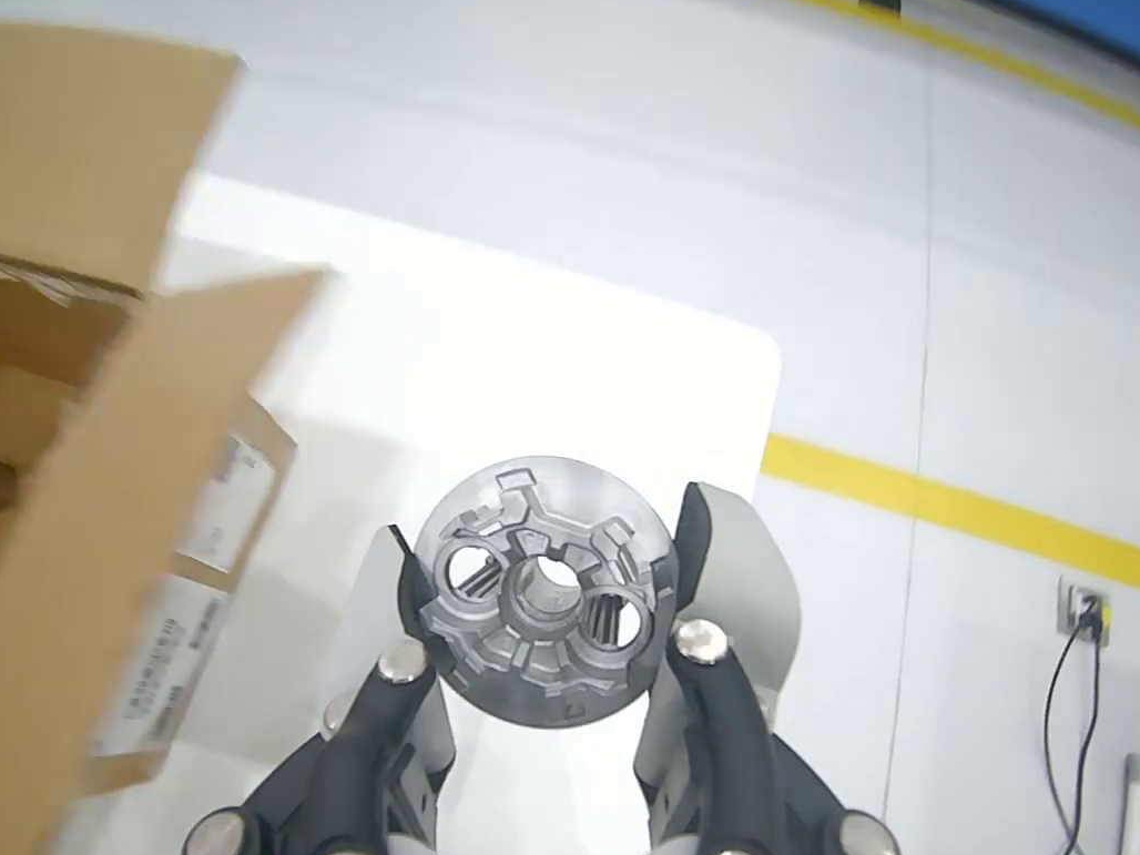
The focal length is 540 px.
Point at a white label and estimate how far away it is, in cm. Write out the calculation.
Pixel: (180, 627)
Opposite edges: (125, 753), (200, 583)
Size in the image = sqrt((200 - 125)^2 + (753 - 583)^2) = 186 px
True size: about 9.5 cm
Distance from the camera = focal length * true size / size in the image = 540 * 9.5 / 186 = 27.6 cm
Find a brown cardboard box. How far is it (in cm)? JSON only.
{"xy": [32, 160], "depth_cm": 23.6}
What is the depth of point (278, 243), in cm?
42.8
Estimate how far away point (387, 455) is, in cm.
37.8
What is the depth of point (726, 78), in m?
1.389
